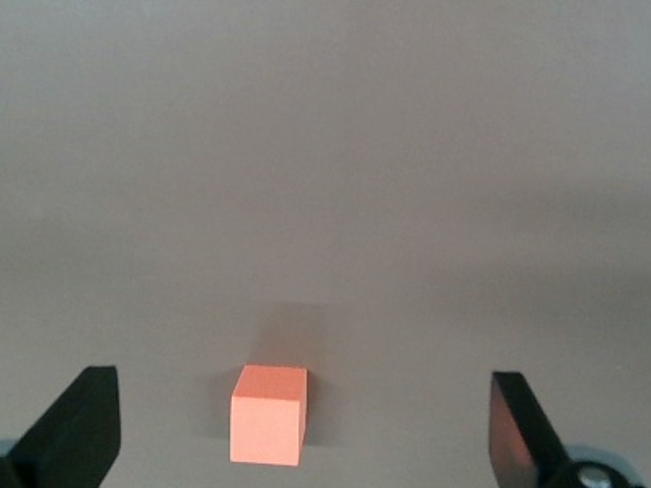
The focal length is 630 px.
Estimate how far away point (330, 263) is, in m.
0.578
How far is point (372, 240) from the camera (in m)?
0.572
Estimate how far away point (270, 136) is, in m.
0.560
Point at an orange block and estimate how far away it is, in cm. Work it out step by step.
Location: (297, 400)
Endpoints: (265, 464), (271, 367)
Size in pixels = √((271 − 265)² + (464 − 367)²) = 97 px
Real size ≈ 8.3 cm
Distance from the camera = focal length × real size ÷ size in pixels = 630 × 8.3 ÷ 97 = 53.9 cm
